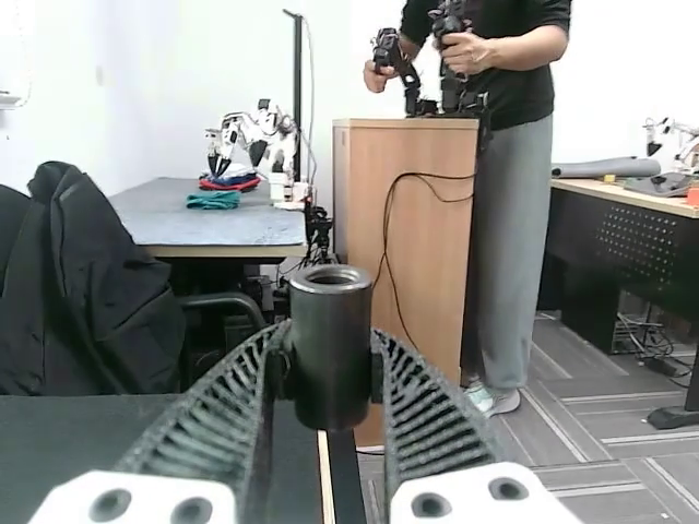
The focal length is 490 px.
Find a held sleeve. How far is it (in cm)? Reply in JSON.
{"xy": [330, 317], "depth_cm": 11.7}
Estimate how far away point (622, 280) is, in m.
1.77
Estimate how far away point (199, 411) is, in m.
0.10
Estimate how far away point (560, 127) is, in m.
1.99
